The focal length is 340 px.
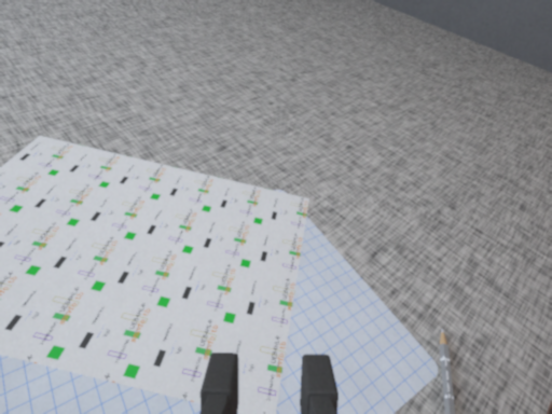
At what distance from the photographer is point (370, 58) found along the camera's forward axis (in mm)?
677

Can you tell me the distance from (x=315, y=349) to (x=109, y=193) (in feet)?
0.77

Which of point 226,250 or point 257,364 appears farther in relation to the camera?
point 226,250

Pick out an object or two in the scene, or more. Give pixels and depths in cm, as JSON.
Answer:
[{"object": "pencil", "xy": [446, 375], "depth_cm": 24.7}]

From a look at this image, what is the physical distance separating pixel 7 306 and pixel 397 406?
0.911 ft

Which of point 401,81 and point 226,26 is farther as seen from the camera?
point 226,26

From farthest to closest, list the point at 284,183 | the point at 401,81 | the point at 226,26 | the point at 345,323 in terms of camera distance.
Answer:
the point at 226,26 > the point at 401,81 > the point at 284,183 > the point at 345,323

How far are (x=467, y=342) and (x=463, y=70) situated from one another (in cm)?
62.8

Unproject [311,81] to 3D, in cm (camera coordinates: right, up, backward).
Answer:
(5.8, 20.6, -56.5)

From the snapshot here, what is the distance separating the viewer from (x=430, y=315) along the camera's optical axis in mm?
288

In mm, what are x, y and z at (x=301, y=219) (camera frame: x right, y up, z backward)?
(25, -12, -342)

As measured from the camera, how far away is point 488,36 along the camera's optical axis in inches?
33.11

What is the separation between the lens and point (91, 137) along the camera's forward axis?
382mm

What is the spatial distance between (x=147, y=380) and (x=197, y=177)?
7.88 inches

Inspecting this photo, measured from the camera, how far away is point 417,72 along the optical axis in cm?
66.3

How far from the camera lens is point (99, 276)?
26.6 cm

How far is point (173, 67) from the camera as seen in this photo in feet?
1.73

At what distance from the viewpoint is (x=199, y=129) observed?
423 millimetres
